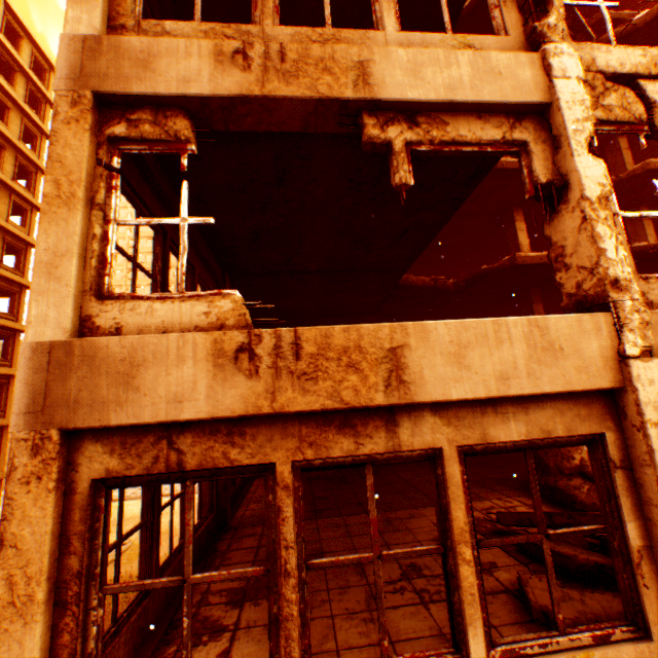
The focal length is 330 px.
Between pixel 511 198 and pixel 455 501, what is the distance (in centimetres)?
1161

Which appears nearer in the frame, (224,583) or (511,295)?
(224,583)

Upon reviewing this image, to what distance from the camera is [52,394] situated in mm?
2459

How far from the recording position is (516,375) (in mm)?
2822

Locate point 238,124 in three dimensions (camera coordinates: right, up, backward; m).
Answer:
(-0.97, 2.17, -3.50)

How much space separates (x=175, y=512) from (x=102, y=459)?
3199cm

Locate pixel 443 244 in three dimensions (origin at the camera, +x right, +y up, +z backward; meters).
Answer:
(4.96, 3.67, -14.23)

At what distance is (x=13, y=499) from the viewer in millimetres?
2293

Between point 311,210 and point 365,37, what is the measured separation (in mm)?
2428

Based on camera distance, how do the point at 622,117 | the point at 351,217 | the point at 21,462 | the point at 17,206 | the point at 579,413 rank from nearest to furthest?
the point at 21,462 → the point at 579,413 → the point at 622,117 → the point at 351,217 → the point at 17,206

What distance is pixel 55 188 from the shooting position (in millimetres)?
2812

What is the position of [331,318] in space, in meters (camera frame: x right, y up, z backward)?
(0.10, 0.43, -13.08)

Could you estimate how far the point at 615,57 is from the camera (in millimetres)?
3947

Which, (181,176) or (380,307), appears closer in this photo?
(181,176)

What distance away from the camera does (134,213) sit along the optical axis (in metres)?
60.1

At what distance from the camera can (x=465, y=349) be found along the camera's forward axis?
111 inches

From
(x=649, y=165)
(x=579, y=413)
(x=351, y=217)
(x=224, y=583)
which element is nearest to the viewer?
(x=579, y=413)

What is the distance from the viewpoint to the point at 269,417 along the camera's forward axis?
268cm

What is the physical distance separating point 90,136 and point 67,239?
3.39 ft

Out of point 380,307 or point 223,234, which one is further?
point 380,307

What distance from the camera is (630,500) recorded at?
9.20ft

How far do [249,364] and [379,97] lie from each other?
2959 millimetres

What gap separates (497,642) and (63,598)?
3.22 meters
